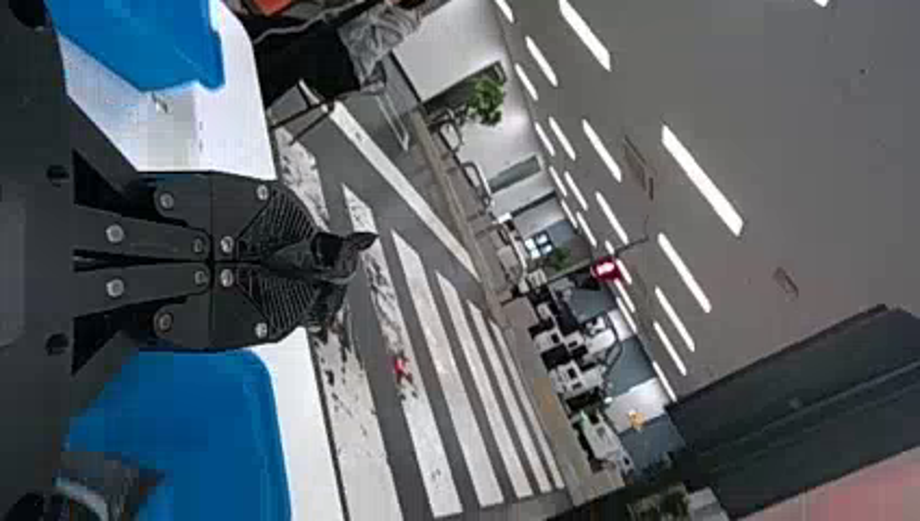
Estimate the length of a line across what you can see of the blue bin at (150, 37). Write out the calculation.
Physical size ~ 13.8 cm
Edge pixels: (79, 45), (220, 45)
Size in pixels = 220 - 79 = 141 px
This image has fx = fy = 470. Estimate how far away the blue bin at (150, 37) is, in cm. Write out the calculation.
Distance from the camera = focal length * physical size / size in pixels = 470 * 13.8 / 141 = 46.0 cm
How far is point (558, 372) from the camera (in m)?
9.093
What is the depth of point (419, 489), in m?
2.310
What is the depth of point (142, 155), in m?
0.449
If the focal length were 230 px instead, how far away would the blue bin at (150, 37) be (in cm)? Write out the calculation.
Distance from the camera = focal length * physical size / size in pixels = 230 * 13.8 / 141 = 22.5 cm
